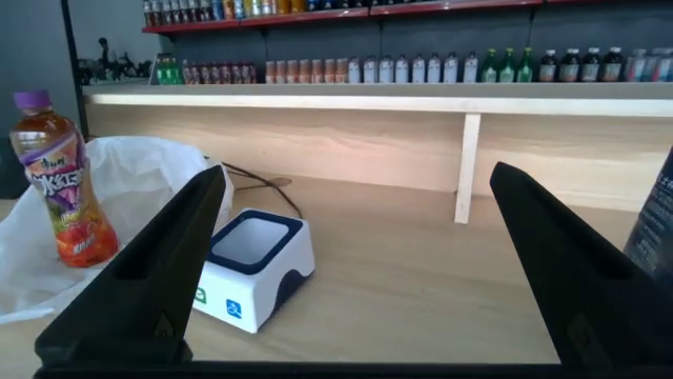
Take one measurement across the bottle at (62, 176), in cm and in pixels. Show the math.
Real span ~ 22.3 cm
Edges: (27, 93), (98, 263)
Span in pixels = sqrt((98 - 27)**2 + (263 - 93)**2) = 184 px
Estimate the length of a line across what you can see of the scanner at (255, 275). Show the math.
Real span ~ 13.1 cm
Edges: (238, 327), (276, 213)
Span in pixels = sqrt((276 - 238)**2 + (327 - 213)**2) = 120 px
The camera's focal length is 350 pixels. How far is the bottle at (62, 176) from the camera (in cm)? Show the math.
Depth = focal length * real span / span in pixels = 350 * 22.3 / 184 = 42.4 cm
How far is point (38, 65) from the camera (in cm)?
67.0
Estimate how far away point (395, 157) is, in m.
0.620
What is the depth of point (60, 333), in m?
0.062
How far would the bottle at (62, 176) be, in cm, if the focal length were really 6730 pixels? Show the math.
Depth = focal length * real span / span in pixels = 6730 * 22.3 / 184 = 815.6 cm
